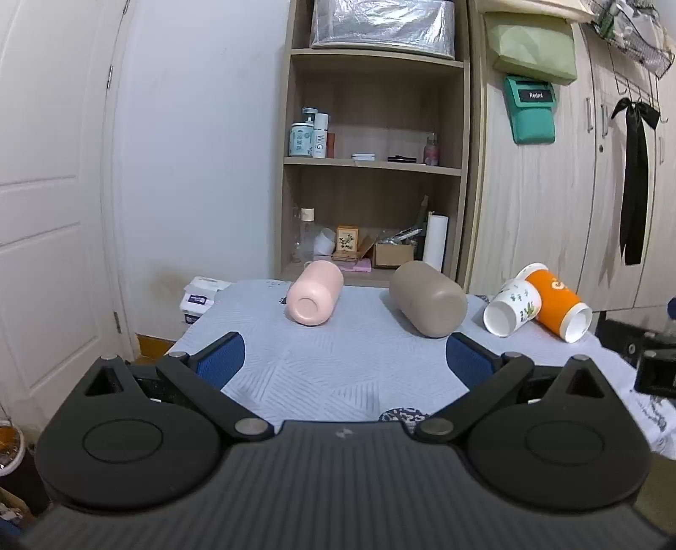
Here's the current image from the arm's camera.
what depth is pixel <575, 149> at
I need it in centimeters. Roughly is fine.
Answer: 64 centimeters
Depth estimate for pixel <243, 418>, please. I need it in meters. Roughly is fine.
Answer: 0.06 meters
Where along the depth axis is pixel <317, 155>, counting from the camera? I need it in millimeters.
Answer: 788 millimeters
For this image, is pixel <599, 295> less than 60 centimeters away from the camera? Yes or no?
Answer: no
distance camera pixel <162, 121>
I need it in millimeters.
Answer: 1050 millimeters
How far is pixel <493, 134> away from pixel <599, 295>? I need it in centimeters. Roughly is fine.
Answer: 62 centimeters
